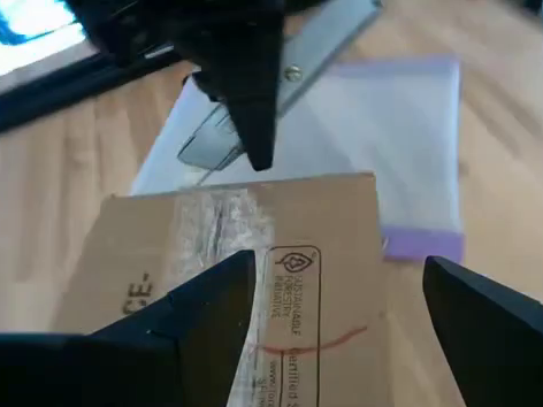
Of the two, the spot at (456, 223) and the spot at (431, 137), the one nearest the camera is the spot at (456, 223).
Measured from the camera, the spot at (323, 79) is 0.459 meters away.
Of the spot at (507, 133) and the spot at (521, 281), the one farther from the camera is the spot at (507, 133).
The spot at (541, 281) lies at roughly 0.256 meters from the camera.
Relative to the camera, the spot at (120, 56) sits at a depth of 0.232 meters.
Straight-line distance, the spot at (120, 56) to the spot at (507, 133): 0.339 meters.
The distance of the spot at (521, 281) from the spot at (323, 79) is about 0.315 meters.
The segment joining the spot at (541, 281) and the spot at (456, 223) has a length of 0.075 meters.
